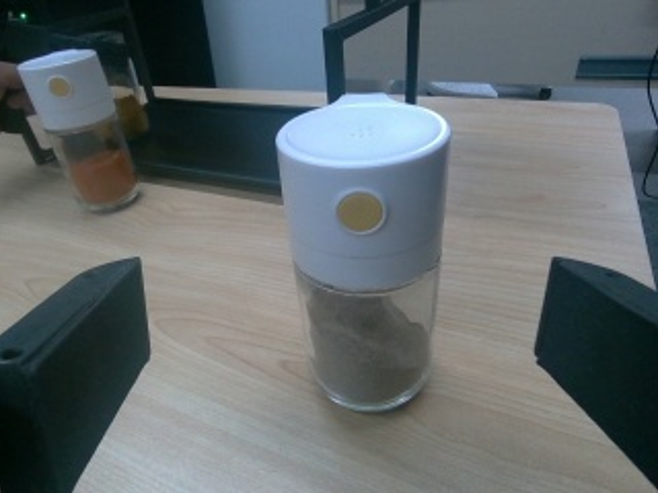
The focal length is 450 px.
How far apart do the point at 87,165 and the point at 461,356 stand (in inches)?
13.83

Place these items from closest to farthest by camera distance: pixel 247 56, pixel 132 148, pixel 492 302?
pixel 492 302 < pixel 132 148 < pixel 247 56

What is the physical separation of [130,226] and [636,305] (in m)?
0.395

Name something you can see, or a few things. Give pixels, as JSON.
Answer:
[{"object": "white-capped glass shaker", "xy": [364, 251]}]

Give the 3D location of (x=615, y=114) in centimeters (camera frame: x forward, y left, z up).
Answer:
(51.7, -32.0, 14.9)

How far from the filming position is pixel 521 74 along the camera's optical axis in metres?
1.447

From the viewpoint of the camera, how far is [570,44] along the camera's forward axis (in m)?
1.341

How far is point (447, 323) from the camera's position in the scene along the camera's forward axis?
10.65 inches

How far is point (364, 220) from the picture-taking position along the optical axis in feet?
0.494

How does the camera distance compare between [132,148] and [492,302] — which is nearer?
[492,302]

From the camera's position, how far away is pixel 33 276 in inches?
13.53

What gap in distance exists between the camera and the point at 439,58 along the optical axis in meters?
1.520

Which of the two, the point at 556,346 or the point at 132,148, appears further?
the point at 132,148

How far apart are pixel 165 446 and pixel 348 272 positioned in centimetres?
13.4

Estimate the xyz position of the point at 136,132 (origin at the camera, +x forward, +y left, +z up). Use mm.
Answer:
(543, 240, 142)

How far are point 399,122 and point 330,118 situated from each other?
27 mm

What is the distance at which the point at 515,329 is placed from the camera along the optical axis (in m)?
0.263

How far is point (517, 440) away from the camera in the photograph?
20.7 cm
